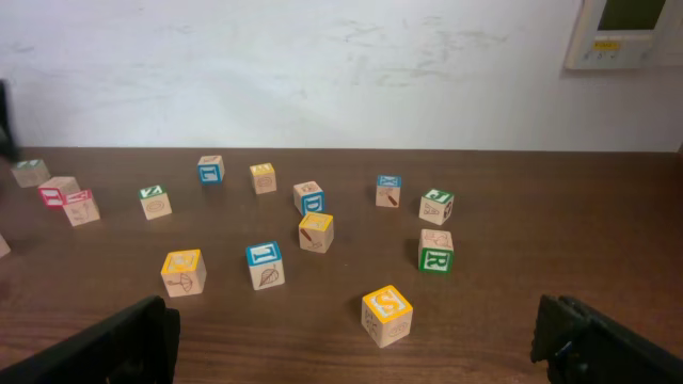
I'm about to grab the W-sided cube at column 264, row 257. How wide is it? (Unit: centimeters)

3.0 centimeters.

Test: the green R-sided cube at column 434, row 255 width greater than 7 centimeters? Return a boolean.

False

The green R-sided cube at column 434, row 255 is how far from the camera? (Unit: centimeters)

33.6 centimeters.

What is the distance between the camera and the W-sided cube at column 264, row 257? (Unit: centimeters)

31.9 centimeters.

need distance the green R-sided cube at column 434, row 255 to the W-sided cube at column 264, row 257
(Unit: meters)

0.163 meters.

